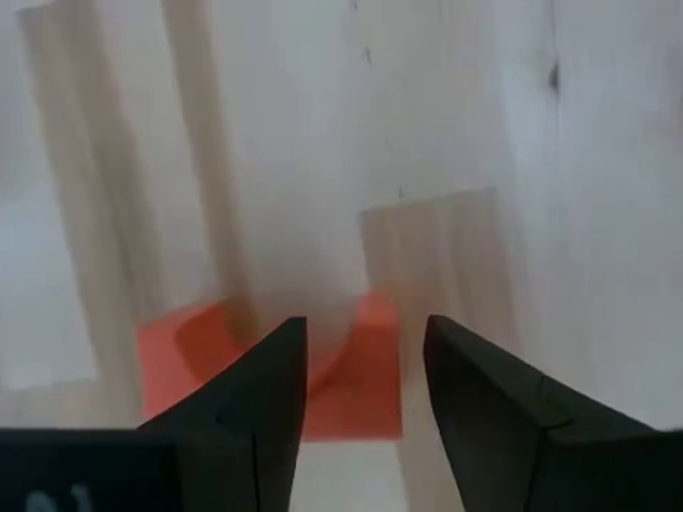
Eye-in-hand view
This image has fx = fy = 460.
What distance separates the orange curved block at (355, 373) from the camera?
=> 11.2 cm
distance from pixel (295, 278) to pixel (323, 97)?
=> 4.7 cm
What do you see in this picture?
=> Your two dark gripper fingers are above a red-orange object lying on a pale wooden surface.
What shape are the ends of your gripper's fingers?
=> They are wedge-shaped, tapering towards their tips.
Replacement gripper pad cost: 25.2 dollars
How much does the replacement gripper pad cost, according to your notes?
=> The replacement gripper pad costs 25.2 dollars.
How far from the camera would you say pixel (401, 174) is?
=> 11.8 cm
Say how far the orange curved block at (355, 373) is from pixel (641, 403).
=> 7.6 cm
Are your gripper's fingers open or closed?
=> Open
